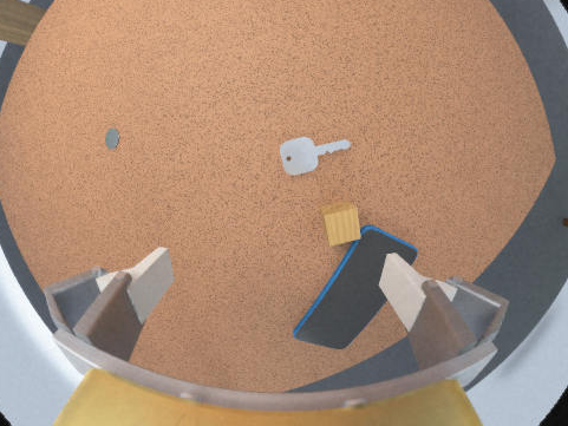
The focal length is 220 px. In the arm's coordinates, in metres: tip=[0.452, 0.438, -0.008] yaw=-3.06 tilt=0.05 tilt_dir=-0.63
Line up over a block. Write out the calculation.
Block: pixel (340, 222)
Going straight down, the gripper lands at: (282, 220)
Error right in the picture: about 0.044 m
Error up in the picture: about 0.007 m
Picture right, in the arm's axes = (cos(yaw), sin(yaw)) = (cos(-3.06), sin(-3.06)) = (-0.997, -0.082)
Picture up, in the arm's axes = (-sin(yaw), cos(yaw)) = (0.082, -0.997)
Move = error right * picture right + error up * picture up = 0.044 * (-0.997, -0.082) + 0.007 * (0.082, -0.997) = (-0.043, -0.011) m
Goal = tip + move = (0.452, 0.438) + (-0.043, -0.011) = (0.409, 0.427) m
Distance to move = sqrt((-0.043)^2 + (-0.011)^2) = 0.044 m
Lined up already (within 0.02 m)? 0.044 >= 0.02, so no
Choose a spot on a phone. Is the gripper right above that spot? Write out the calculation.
Phone: pixel (352, 290)
Going straight down, the gripper lands at: (282, 220)
Error right in the picture: about 0.070 m
Error up in the picture: about -0.067 m
Picture right, in the arm's axes = (cos(yaw), sin(yaw)) = (cos(-3.06), sin(-3.06)) = (-0.997, -0.082)
Picture up, in the arm's axes = (-sin(yaw), cos(yaw)) = (0.082, -0.997)
Move = error right * picture right + error up * picture up = 0.070 * (-0.997, -0.082) + (-0.067) * (0.082, -0.997) = (-0.075, 0.061) m
Goal = tip + move = (0.452, 0.438) + (-0.075, 0.061) = (0.377, 0.499) m
Distance to move = sqrt((-0.075)^2 + 0.061^2) = 0.097 m
Lined up (within 0.02 m)? 0.097 >= 0.02, so no
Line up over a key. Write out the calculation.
Key: pixel (306, 153)
Going straight down, the gripper lands at: (282, 220)
Error right in the picture: about 0.018 m
Error up in the picture: about 0.055 m
Picture right, in the arm's axes = (cos(yaw), sin(yaw)) = (cos(-3.06), sin(-3.06)) = (-0.997, -0.082)
Picture up, in the arm's axes = (-sin(yaw), cos(yaw)) = (0.082, -0.997)
Move = error right * picture right + error up * picture up = 0.018 * (-0.997, -0.082) + 0.055 * (0.082, -0.997) = (-0.013, -0.056) m
Goal = tip + move = (0.452, 0.438) + (-0.013, -0.056) = (0.439, 0.382) m
Distance to move = sqrt((-0.013)^2 + (-0.056)^2) = 0.057 m
Lined up already (within 0.02 m)? 0.057 >= 0.02, so no
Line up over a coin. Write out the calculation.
Coin: pixel (112, 138)
Going straight down, the gripper lands at: (282, 220)
Error right in the picture: about -0.173 m
Error up in the picture: about 0.075 m
Picture right, in the arm's axes = (cos(yaw), sin(yaw)) = (cos(-3.06), sin(-3.06)) = (-0.997, -0.082)
Picture up, in the arm's axes = (-sin(yaw), cos(yaw)) = (0.082, -0.997)
Move = error right * picture right + error up * picture up = -0.173 * (-0.997, -0.082) + 0.075 * (0.082, -0.997) = (0.179, -0.061) m
Goal = tip + move = (0.452, 0.438) + (0.179, -0.061) = (0.631, 0.377) m
Distance to move = sqrt(0.179^2 + (-0.061)^2) = 0.189 m
Lined up already (within 0.02 m)? 0.189 >= 0.02, so no
